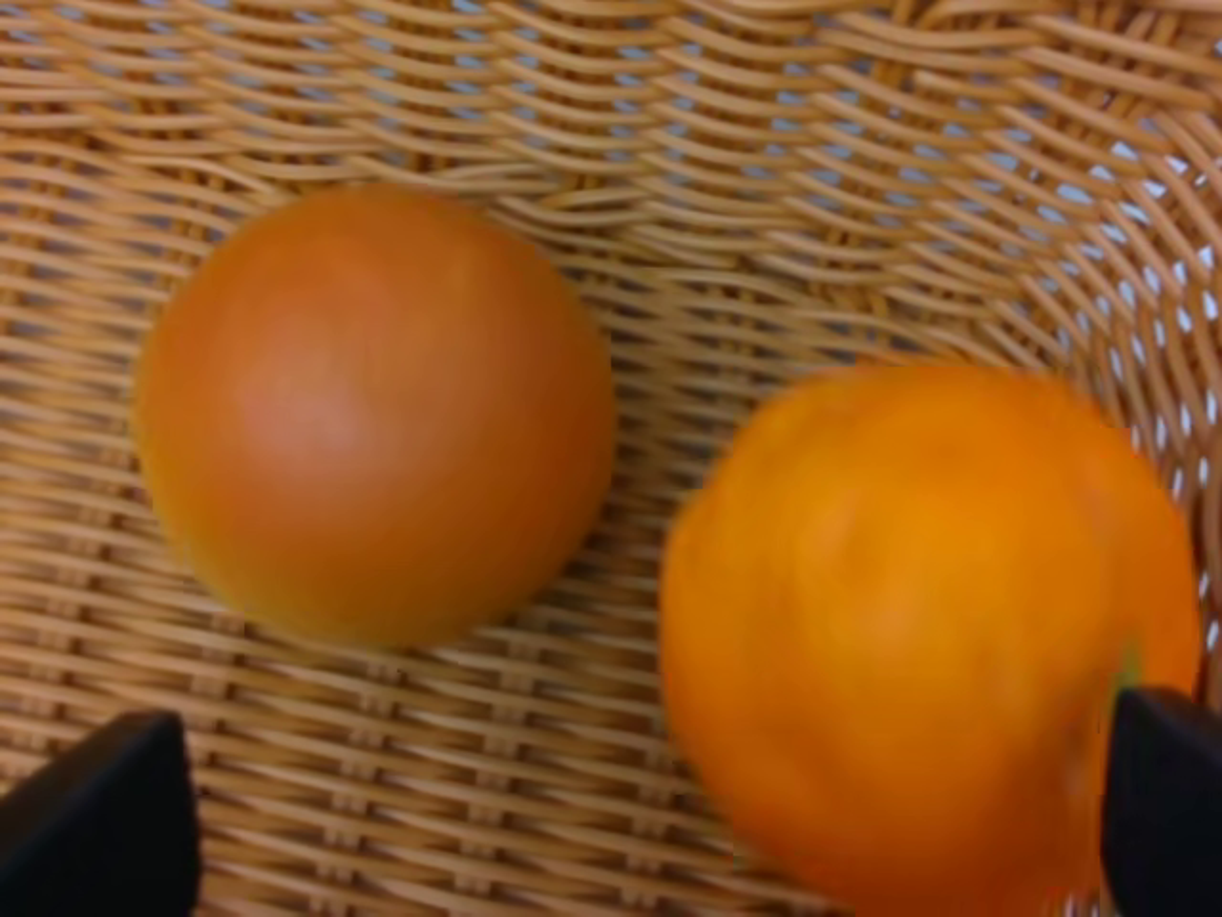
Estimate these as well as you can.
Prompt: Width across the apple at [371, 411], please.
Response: 7 cm

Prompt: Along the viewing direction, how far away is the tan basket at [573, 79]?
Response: 19 cm

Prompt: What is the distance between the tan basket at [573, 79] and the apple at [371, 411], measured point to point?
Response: 7 cm

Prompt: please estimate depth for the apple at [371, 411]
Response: 15 cm

